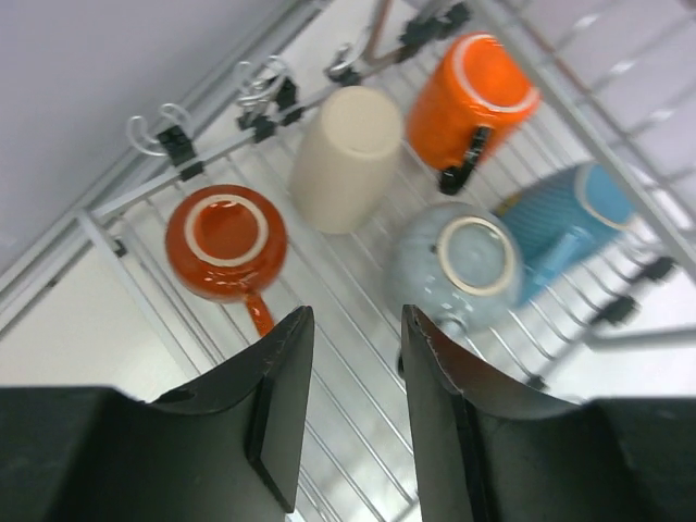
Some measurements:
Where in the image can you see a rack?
(147, 195)
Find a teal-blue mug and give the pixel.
(571, 218)
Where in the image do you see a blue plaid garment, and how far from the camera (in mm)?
No blue plaid garment in view.
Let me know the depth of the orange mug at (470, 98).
~313 millimeters.
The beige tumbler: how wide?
~67 millimeters.
